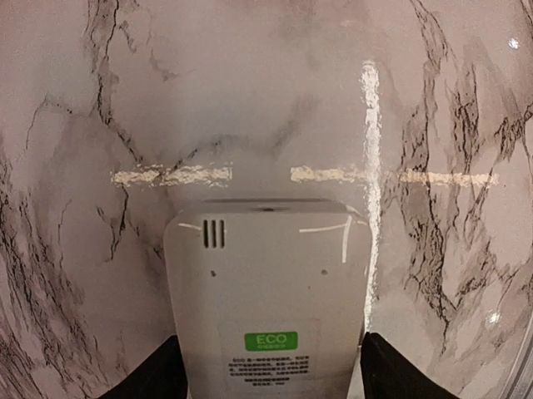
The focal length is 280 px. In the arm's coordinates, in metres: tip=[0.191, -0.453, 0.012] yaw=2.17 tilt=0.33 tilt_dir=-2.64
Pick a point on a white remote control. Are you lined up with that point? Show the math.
White remote control: at (266, 283)
Where the gripper would land: (274, 351)
Offset right in the image ~ -0.001 m
Offset up in the image ~ 0.034 m
Image right, in the arm's axes = (cos(yaw), sin(yaw)) = (cos(2.17), sin(2.17)) = (-0.564, 0.826)
Image up, in the arm's axes = (-sin(yaw), cos(yaw)) = (-0.826, -0.564)
Move = offset right * image right + offset up * image up = -0.001 * (-0.564, 0.826) + 0.034 * (-0.826, -0.564) = (-0.028, -0.020) m
Goal = tip + move = (0.191, -0.453) + (-0.028, -0.020) = (0.163, -0.473) m
Length of the move = sqrt((-0.028)**2 + (-0.020)**2) = 0.034 m
Lined up (within 0.02 m)? 0.034 >= 0.02, so no
